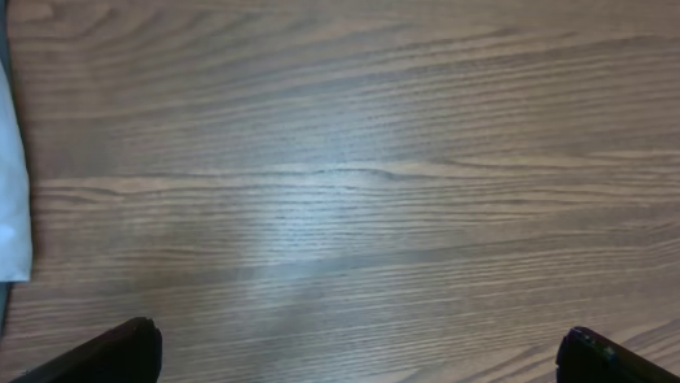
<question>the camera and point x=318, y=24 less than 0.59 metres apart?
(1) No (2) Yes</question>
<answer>2</answer>
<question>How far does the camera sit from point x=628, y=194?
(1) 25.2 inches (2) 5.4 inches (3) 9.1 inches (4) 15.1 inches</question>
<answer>4</answer>
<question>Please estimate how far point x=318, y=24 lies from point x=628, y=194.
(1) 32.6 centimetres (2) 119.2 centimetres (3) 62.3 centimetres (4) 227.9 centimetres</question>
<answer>1</answer>
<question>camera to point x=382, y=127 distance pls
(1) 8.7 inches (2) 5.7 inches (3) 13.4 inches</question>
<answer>3</answer>
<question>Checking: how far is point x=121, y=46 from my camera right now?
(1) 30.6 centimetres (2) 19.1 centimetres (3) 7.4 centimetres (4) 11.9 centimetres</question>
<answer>1</answer>
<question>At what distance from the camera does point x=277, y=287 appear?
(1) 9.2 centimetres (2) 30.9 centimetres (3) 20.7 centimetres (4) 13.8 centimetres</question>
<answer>2</answer>
